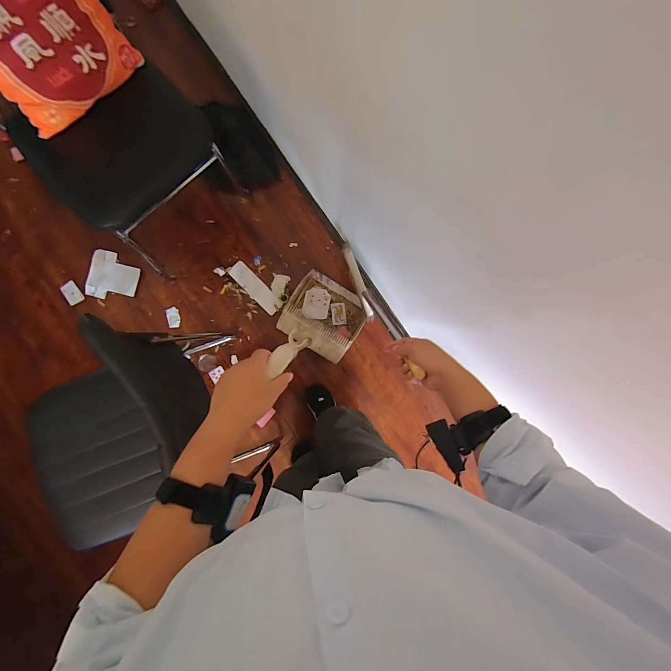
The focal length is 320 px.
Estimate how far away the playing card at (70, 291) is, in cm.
117.7
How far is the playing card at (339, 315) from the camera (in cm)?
127.8
